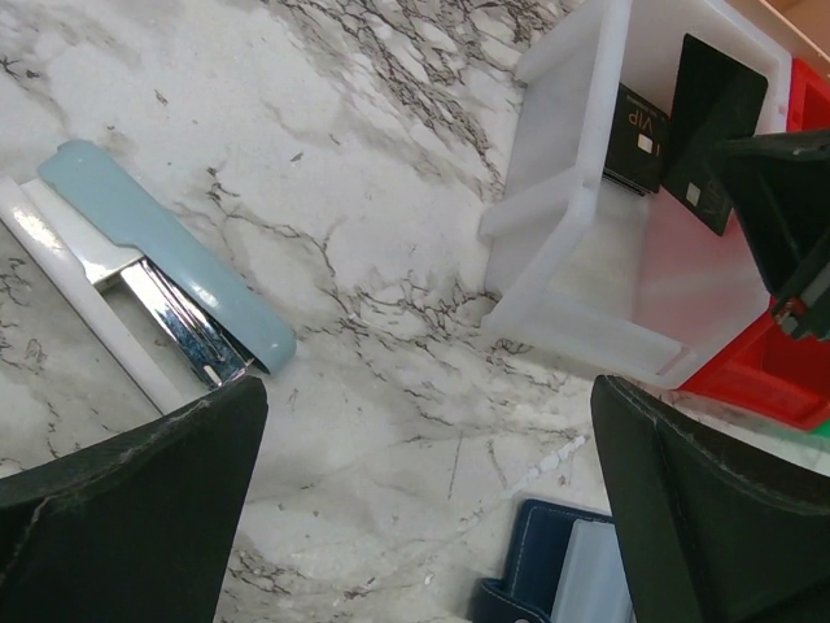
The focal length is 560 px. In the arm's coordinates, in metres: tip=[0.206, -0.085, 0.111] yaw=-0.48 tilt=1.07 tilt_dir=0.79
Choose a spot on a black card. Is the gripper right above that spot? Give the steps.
Black card: pixel (721, 87)
Going straight down, the gripper lands at: (324, 389)
Gap right in the image ≈ 0.174 m
Gap up in the image ≈ 0.147 m
Image right, in the arm's axes = (cos(yaw), sin(yaw)) = (cos(-0.48), sin(-0.48)) = (0.887, -0.462)
Image up, in the arm's axes = (-sin(yaw), cos(yaw)) = (0.462, 0.887)
Move = gap right · image right + gap up · image up = 0.174 · (0.887, -0.462) + 0.147 · (0.462, 0.887) = (0.222, 0.050) m
Target = tip + move = (0.206, -0.085) + (0.222, 0.050) = (0.428, -0.035) m
Distance to move = √(0.222² + 0.050²) = 0.228 m
Lined up (within 0.02 m)? 0.228 ≥ 0.02, so no
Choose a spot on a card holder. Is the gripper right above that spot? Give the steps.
Card holder: pixel (550, 522)
Going straight down, the gripper lands at: (324, 389)
Gap right in the image ≈ 0.108 m
Gap up in the image ≈ -0.064 m
Image right, in the arm's axes = (cos(yaw), sin(yaw)) = (cos(-0.48), sin(-0.48)) = (0.887, -0.462)
Image up, in the arm's axes = (-sin(yaw), cos(yaw)) = (0.462, 0.887)
Move = gap right · image right + gap up · image up = 0.108 · (0.887, -0.462) + (-0.064) · (0.462, 0.887) = (0.066, -0.107) m
Target = tip + move = (0.206, -0.085) + (0.066, -0.107) = (0.272, -0.192) m
Distance to move = √(0.066² + (-0.107)²) = 0.126 m
Lined up (within 0.02 m)? 0.126 ≥ 0.02, so no
